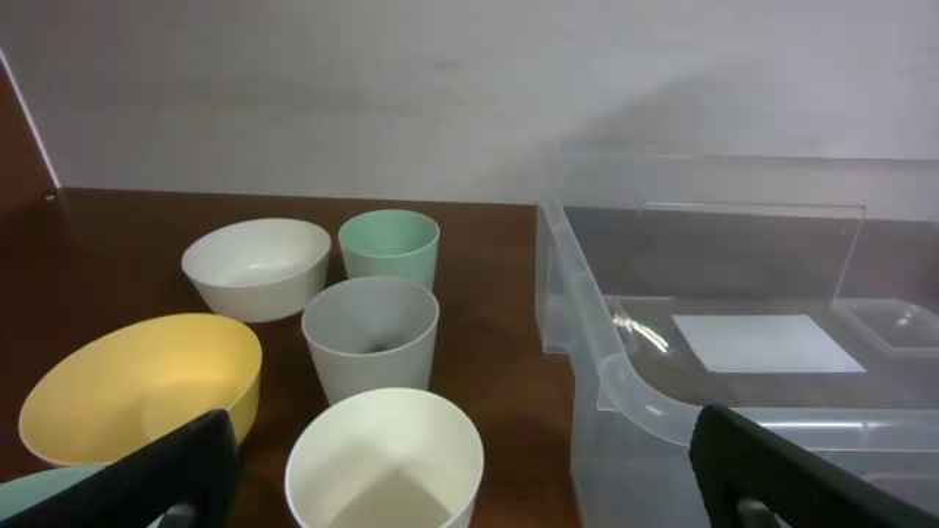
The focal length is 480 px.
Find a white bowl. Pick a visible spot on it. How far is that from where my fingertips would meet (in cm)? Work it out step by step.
Where the fingertips would meet: pixel (467, 433), depth ~ 9.5 cm
White bowl: pixel (256, 263), depth ~ 45.1 cm
Forward = object depth - fingertip depth = 45.1 - 9.5 = 35.6 cm
Right of the fingertips ~ -20.4 cm
Down from the fingertips ~ -3.6 cm
Distance = sqrt(forward**2 + right**2 + down**2) = sqrt(35.6**2 + (-20.4)**2 + (-3.6)**2) = 41.2 cm
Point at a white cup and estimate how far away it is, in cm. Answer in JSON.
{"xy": [386, 455], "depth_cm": 23.2}
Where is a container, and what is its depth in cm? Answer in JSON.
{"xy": [702, 248], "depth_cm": 41.5}
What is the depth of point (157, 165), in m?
0.62
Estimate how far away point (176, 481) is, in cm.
7.5
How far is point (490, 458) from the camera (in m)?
0.29
